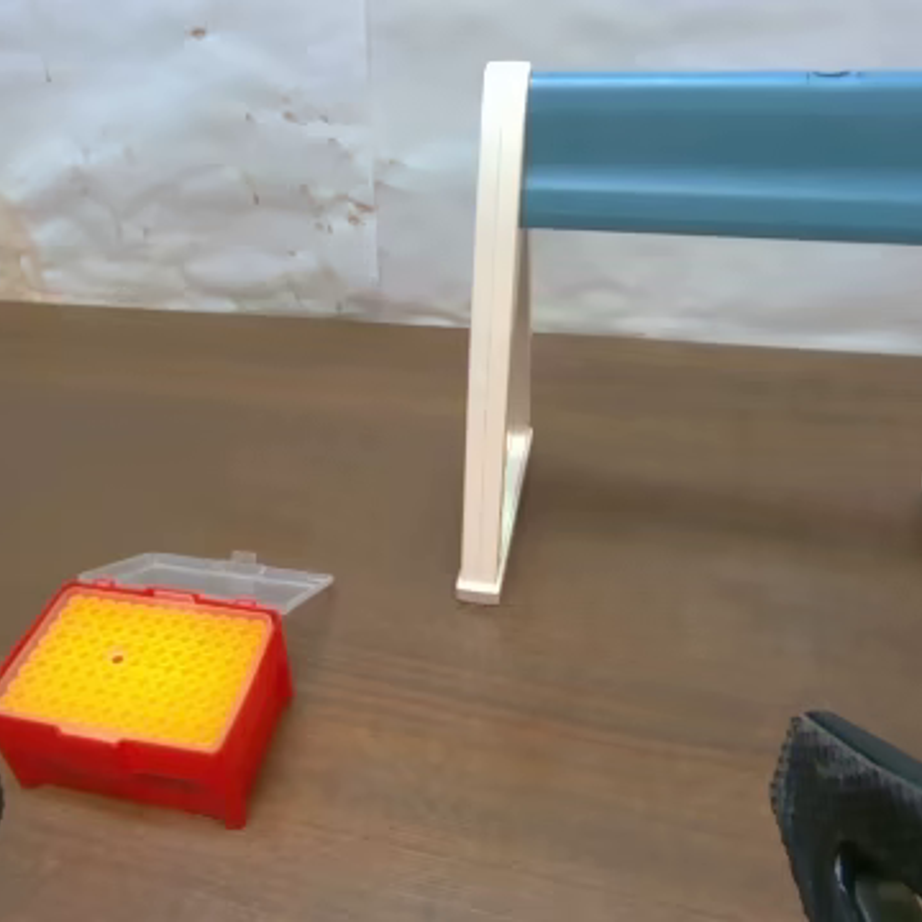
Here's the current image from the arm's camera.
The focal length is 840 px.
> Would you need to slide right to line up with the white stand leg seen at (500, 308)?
yes
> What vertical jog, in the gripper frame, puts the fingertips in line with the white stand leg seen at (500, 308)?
down by 2.2in
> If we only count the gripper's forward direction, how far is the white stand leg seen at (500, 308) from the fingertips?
13.3in
